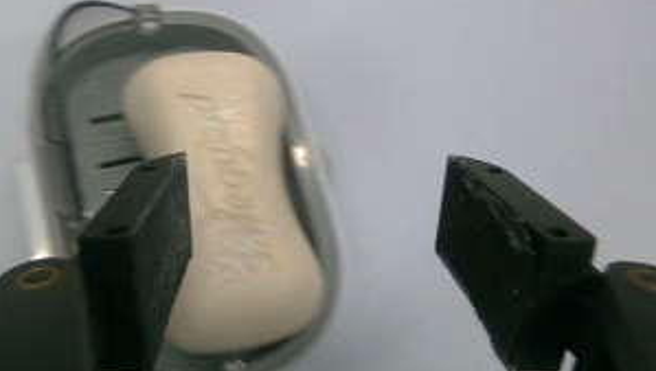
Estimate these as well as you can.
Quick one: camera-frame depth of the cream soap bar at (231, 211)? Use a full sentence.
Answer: The cream soap bar at (231, 211) is at a depth of 5.4 in.
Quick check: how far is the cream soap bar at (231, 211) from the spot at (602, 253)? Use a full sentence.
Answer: As the crow flies, the cream soap bar at (231, 211) to the spot at (602, 253) is 6.8 in.
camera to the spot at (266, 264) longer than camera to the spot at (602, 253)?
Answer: Nope
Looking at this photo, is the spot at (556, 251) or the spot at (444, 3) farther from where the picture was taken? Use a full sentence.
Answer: Of the spot at (556, 251) and the spot at (444, 3), the one sitting further away is the spot at (444, 3).
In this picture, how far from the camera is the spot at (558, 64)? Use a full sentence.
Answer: In this image, the depth of the spot at (558, 64) is roughly 9.5 in.
